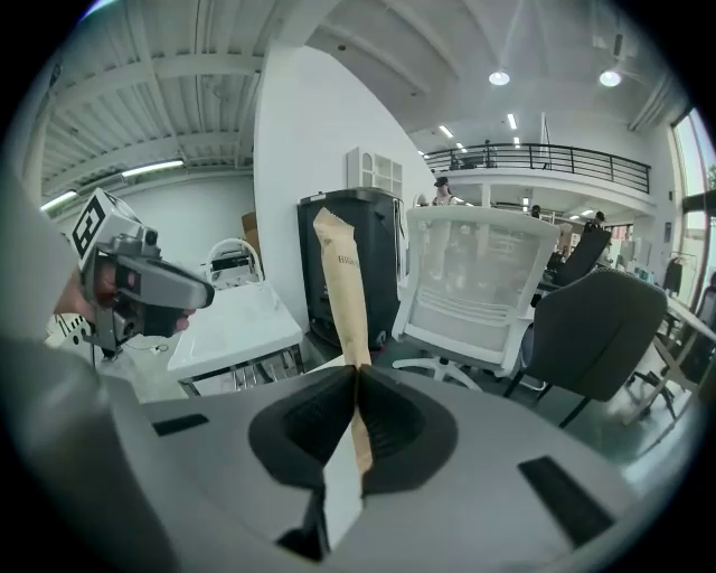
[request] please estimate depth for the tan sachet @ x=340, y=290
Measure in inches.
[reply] 4.7 in or so.
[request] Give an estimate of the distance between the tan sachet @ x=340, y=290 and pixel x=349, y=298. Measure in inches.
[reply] Somewhere around 0.3 in.
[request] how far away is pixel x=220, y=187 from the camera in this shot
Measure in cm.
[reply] 282.2 cm or so.
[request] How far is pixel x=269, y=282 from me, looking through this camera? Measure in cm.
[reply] About 102.9 cm from the camera.
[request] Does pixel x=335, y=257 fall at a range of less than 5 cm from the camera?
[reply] no
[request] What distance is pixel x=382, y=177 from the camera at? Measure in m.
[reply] 2.176 m.
